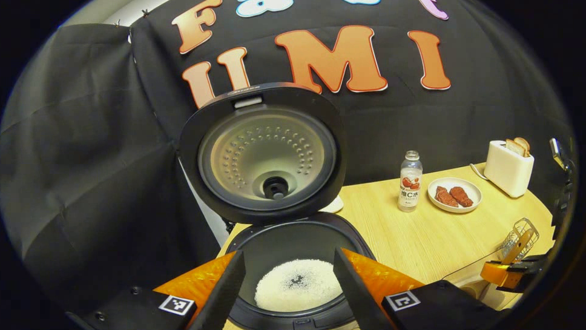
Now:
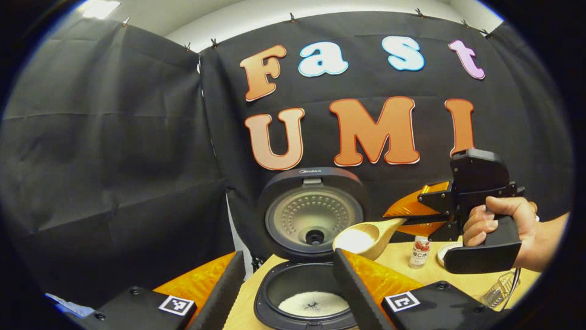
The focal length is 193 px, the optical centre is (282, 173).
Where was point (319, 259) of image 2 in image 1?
[289, 217]
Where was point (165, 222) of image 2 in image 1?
[118, 207]
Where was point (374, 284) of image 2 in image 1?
on the gripper
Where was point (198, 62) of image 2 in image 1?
[129, 34]
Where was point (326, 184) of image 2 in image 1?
[271, 104]
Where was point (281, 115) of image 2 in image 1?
[220, 59]
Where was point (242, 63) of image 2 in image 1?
[174, 21]
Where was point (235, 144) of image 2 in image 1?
[176, 101]
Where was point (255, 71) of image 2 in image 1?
[188, 24]
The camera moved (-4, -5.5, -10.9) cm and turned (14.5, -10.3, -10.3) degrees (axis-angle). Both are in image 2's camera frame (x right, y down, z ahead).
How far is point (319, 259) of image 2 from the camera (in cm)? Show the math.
Match in image 1: (289, 217)
Lens distortion: too large to triangulate
Depth ≈ 40.1 cm
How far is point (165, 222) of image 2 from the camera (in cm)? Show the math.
Match in image 1: (118, 207)
Lens distortion: too large to triangulate
Depth ≈ 66.2 cm
